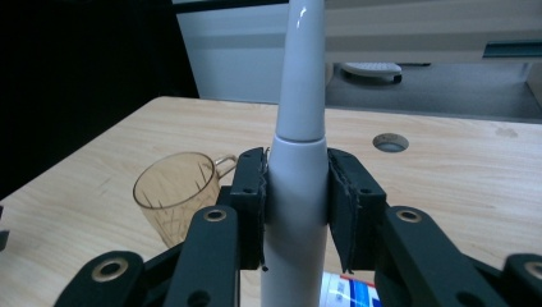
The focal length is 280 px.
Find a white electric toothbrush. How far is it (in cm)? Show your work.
Pixel: (295, 219)
Endpoints: (272, 152), (326, 155)
Apparent span = sqrt((326 - 272)^2 + (155 - 152)^2) = 54 px
Actual span ≈ 1.8 cm
Depth = focal length * actual span / apparent span = 280 * 1.8 / 54 = 9.3 cm
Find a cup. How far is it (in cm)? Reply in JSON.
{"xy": [175, 188], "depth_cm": 29.3}
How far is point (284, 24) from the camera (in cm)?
137.1
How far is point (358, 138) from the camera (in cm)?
42.9
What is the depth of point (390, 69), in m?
1.795
